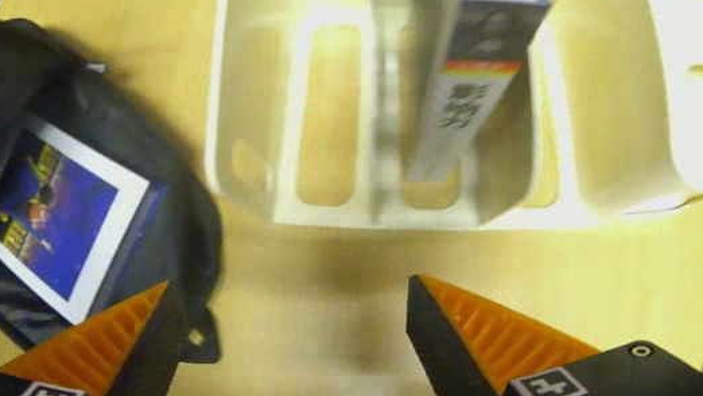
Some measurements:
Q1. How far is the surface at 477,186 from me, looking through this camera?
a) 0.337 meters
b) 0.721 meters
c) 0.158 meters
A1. a

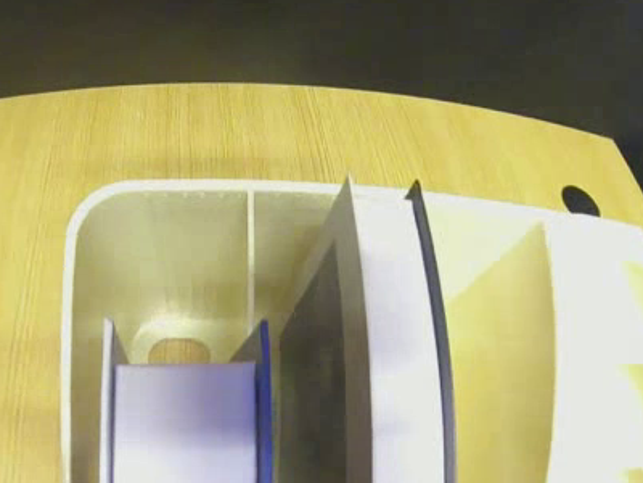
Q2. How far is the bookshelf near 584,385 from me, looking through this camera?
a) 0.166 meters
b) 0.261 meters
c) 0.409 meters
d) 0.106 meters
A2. b

